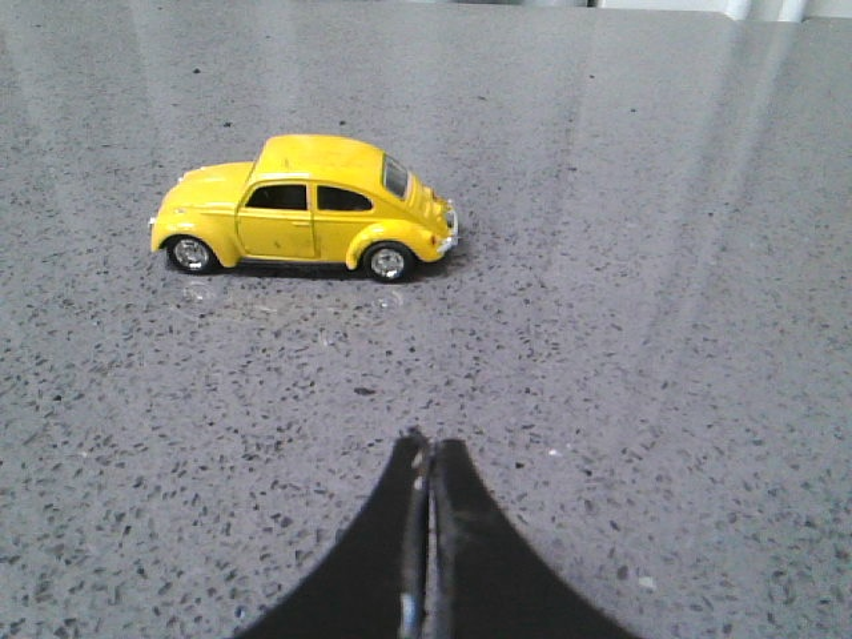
Q1. gripper cam: up or down to line up with the small glossy yellow toy beetle? Tell me briefly.
A1. Needs to go up.

Q2. Lateral offset direction of the small glossy yellow toy beetle relative to the TCP: left or right? Answer in a sentence.
A2. That's left.

Q3. If the end effector travels 23 cm straight along where it's pointed, does it stop short of the small glossy yellow toy beetle?
A3. No

